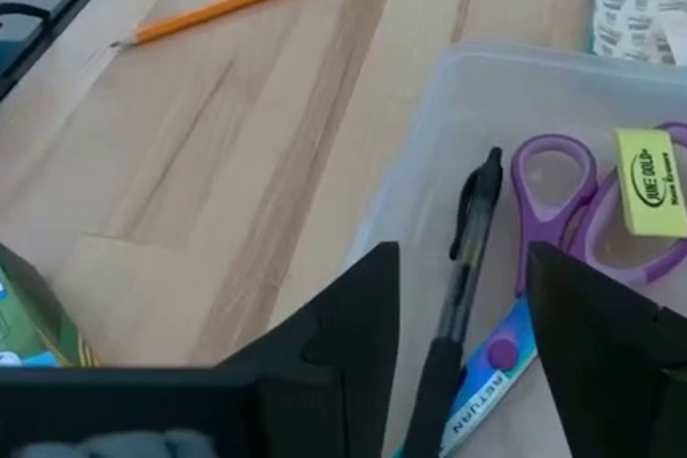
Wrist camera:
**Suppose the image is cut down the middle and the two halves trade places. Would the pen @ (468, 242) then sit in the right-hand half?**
no

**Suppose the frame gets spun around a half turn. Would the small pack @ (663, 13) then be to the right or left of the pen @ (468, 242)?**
left

